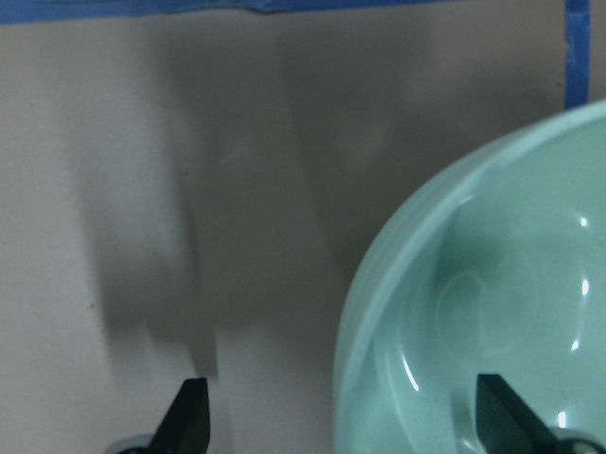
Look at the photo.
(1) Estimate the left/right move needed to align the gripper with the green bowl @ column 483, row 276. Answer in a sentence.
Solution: I'd say 5.3 centimeters to the right.
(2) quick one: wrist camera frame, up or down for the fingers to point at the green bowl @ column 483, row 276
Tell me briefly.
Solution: Needs to go up.
